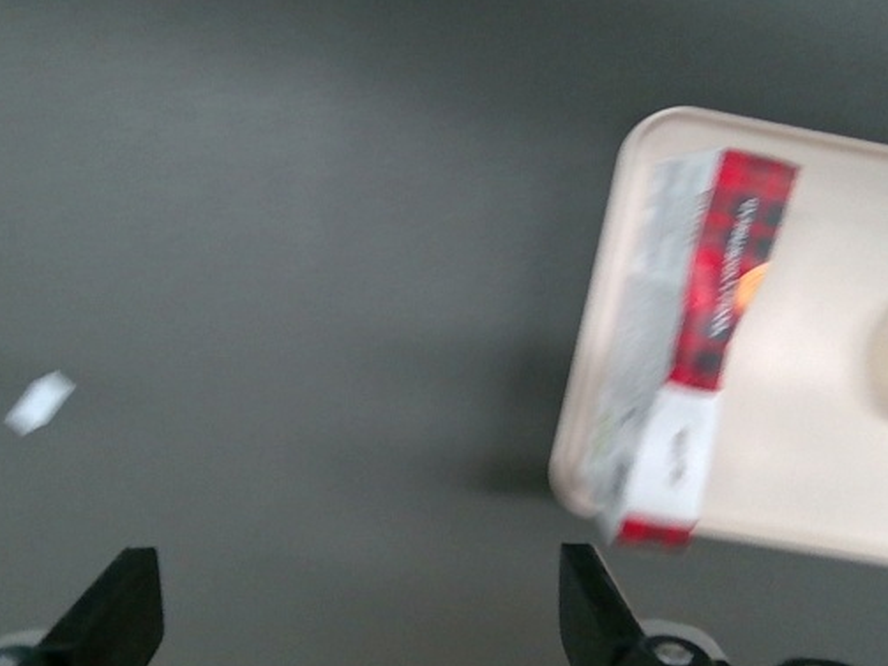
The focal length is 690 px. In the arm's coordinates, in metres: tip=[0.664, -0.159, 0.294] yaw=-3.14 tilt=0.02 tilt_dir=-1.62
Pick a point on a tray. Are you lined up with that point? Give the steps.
Tray: pixel (825, 483)
Where the gripper would land: (384, 344)
Offset right in the image ≈ 0.301 m
Offset up in the image ≈ -0.100 m
Image right, in the arm's axes = (cos(yaw), sin(yaw)) = (cos(-3.14), sin(-3.14)) = (-1.000, -0.002)
Image up, in the arm's axes = (-sin(yaw), cos(yaw)) = (0.002, -1.000)
Move = offset right · image right + offset up · image up = 0.301 · (-1.000, -0.002) + (-0.100) · (0.002, -1.000) = (-0.301, 0.099) m
New position = tip + move = (0.664, -0.159) + (-0.301, 0.099) = (0.363, -0.060) m
Distance to move = √((-0.301)² + 0.099²) = 0.317 m
Lined up (within 0.02 m)? 0.317 ≥ 0.02, so no
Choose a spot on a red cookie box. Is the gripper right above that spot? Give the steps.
Red cookie box: pixel (692, 341)
Where the gripper would land: (384, 344)
Offset right in the image ≈ 0.158 m
Offset up in the image ≈ 0.017 m
Image right, in the arm's axes = (cos(yaw), sin(yaw)) = (cos(-3.14), sin(-3.14)) = (-1.000, -0.002)
Image up, in the arm's axes = (-sin(yaw), cos(yaw)) = (0.002, -1.000)
Move = offset right · image right + offset up · image up = 0.158 · (-1.000, -0.002) + 0.017 · (0.002, -1.000) = (-0.158, -0.017) m
New position = tip + move = (0.664, -0.159) + (-0.158, -0.017) = (0.506, -0.176) m
Distance to move = √((-0.158)² + (-0.017)²) = 0.159 m
Lined up (within 0.02 m)? 0.159 ≥ 0.02, so no
